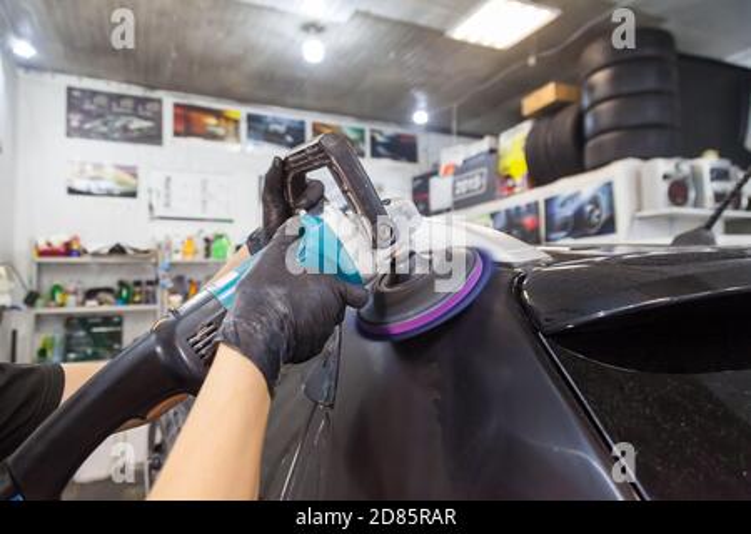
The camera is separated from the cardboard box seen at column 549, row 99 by two hundred ninety centimetres.
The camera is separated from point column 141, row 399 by seventy-nine centimetres.
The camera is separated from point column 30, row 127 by three hundred fourteen centimetres.
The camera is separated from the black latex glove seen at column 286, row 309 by seventy-six centimetres.
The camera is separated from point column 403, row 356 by seventy-seven centimetres.
